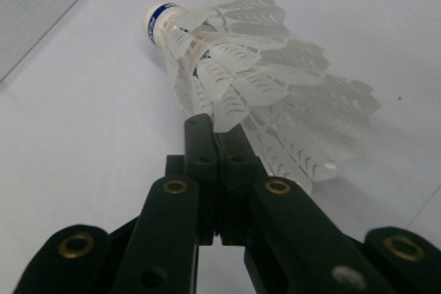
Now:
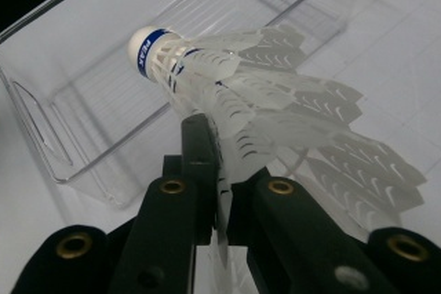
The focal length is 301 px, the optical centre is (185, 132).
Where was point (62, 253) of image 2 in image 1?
on the gripper
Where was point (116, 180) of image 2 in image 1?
out of view
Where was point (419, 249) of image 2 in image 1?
on the gripper
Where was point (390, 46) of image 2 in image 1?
out of view
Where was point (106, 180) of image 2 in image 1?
out of view
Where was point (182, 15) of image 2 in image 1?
out of view
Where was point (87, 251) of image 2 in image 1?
on the gripper
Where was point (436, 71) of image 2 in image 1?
out of view
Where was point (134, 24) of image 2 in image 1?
out of view
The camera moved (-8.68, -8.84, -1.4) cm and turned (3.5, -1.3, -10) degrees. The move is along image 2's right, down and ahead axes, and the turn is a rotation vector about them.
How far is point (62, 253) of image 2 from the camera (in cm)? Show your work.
Match in image 1: it moves with the camera, so can't triangulate
Estimated depth ≈ 5.5 cm
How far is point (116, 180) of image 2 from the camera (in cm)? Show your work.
Match in image 1: out of view, so can't triangulate
Estimated depth ≈ 24.2 cm
